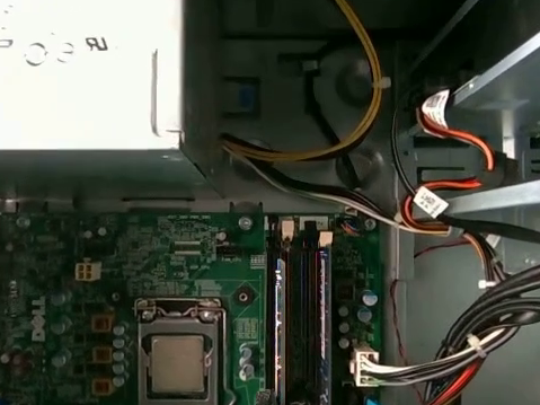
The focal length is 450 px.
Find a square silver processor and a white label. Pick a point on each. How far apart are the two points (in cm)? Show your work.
Square silver processor: at (177, 355), depth ≈ 25.5 cm
White label: at (427, 200), depth ≈ 19.3 cm
Offset across the image ≈ 14.5 cm
Depth offset = 25.5 - 19.3 = 6.2 cm
Total distance = √(offset across the image² + depth offset²) = √(14.5² + 6.2²) = 15.8 cm
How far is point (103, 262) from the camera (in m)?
0.263
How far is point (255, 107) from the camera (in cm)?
27.3
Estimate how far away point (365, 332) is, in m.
0.254
